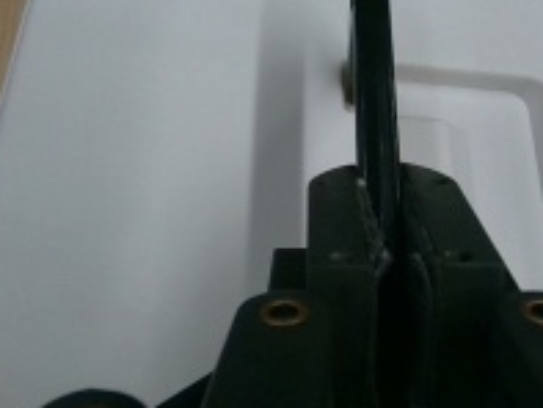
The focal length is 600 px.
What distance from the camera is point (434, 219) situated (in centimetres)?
8.7

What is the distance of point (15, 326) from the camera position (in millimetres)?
136

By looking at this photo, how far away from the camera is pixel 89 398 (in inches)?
2.48

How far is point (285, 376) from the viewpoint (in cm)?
6.2

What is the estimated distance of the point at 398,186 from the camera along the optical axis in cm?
10.4

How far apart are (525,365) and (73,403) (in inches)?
1.84

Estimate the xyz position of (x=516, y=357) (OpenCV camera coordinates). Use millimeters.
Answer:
(27, 17, 64)

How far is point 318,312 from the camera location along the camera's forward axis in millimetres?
72

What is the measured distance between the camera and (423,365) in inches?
3.18

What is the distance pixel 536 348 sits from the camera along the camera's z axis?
0.208 feet

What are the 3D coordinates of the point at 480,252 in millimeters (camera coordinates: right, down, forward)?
(28, 6, 78)

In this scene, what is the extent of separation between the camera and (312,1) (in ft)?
0.61

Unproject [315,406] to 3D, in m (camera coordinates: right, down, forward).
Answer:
(0.004, 0.019, 0.058)
